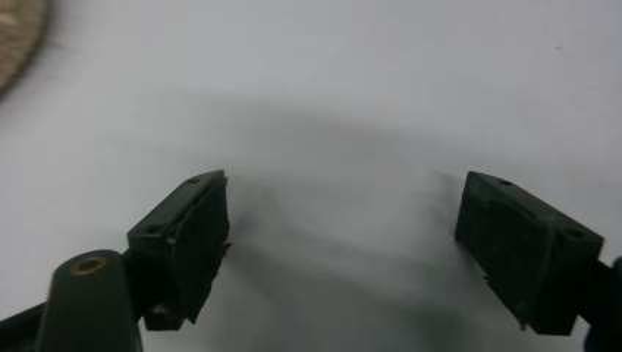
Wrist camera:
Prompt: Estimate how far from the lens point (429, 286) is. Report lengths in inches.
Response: Point (429, 286) sits 4.0 in from the camera.

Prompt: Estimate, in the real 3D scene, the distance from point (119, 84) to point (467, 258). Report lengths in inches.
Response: Point (119, 84) and point (467, 258) sit about 5.9 in from each other.

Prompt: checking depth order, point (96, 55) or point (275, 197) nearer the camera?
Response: In the depth comparison of point (96, 55) and point (275, 197), the closer one is point (275, 197).

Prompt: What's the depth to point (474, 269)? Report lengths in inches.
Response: Looking through the camera, point (474, 269) is about 4.1 in away.

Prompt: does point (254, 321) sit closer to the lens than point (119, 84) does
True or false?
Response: true

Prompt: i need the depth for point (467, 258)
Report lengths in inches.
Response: The depth of point (467, 258) is 4.1 in.

